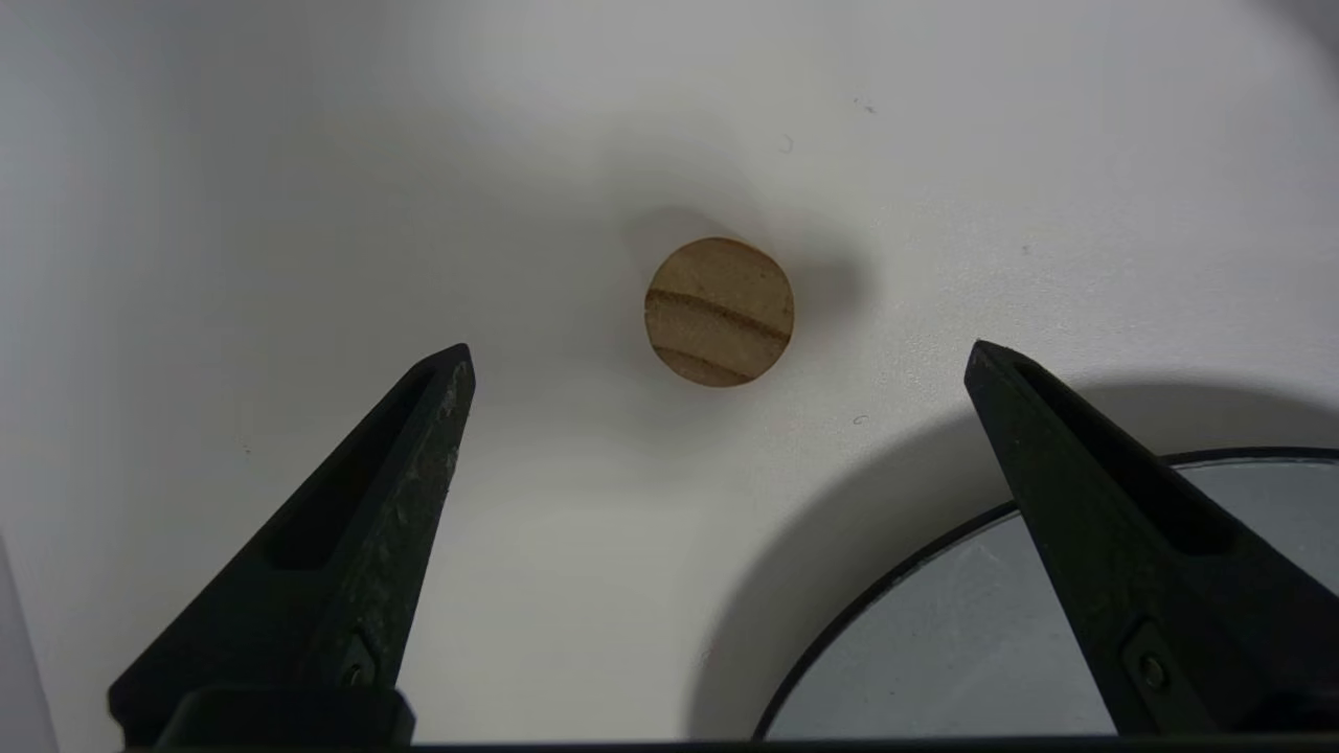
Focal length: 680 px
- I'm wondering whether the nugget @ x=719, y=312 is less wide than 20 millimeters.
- No.
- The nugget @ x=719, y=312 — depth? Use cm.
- 15.1 centimeters.
